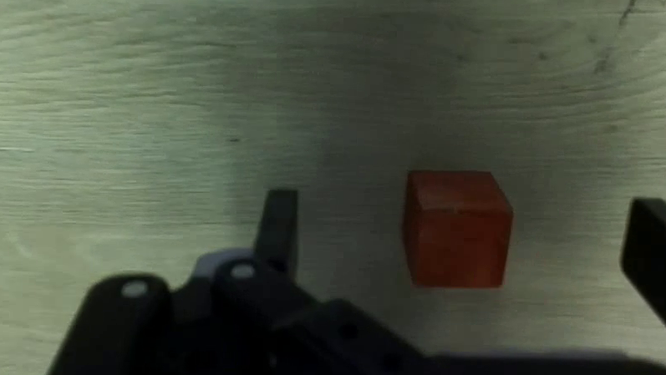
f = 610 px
Does the camera see point (60, 334) at a greater distance than the orange block located at (459, 240)?
Answer:
yes
Does the camera see point (115, 286) at a greater distance than point (64, 248)?
Answer:
no
Does the camera see point (221, 179) at a greater distance than point (568, 372)?
Answer:
yes
is point (78, 182) closer than 10 centimeters to the camera
Answer:
no
What's the distance to point (90, 144) from the camera position?
Answer:
27.5 centimeters from the camera.
The orange block located at (459, 240) is how far from point (90, 144)?
Answer:
My estimate is 16.8 centimeters.
Point (221, 179) from point (78, 182), distance?
Answer:
Just about 6.5 centimeters.
